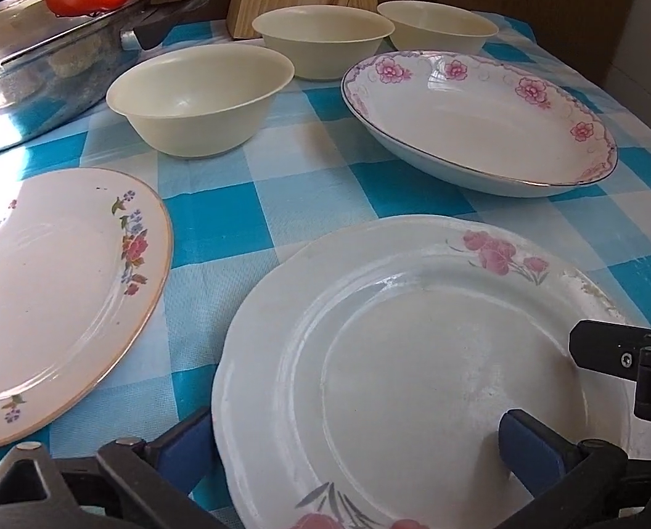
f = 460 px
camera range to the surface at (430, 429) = 15 centimetres
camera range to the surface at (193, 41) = 43 centimetres
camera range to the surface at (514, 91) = 32 centimetres
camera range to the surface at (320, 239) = 20 centimetres
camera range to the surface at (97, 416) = 16 centimetres
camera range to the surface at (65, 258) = 21 centimetres
